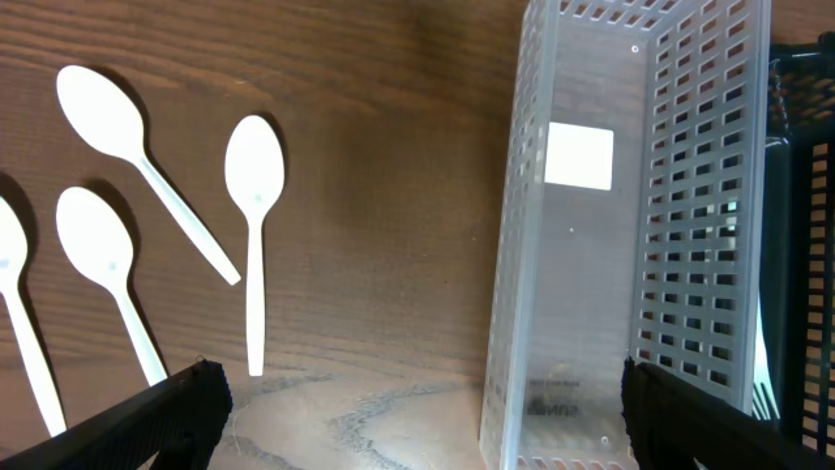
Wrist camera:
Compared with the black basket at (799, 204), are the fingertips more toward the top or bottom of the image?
bottom

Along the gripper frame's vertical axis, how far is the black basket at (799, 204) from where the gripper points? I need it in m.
down by 0.043 metres

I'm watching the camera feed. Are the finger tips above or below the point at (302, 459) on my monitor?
above

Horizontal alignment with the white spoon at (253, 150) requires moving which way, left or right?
left

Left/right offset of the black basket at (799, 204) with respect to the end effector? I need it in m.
right by 0.279 metres

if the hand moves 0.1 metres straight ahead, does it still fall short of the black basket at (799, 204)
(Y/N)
Y

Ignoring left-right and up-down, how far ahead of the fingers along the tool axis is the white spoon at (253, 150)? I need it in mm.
approximately 209 millimetres

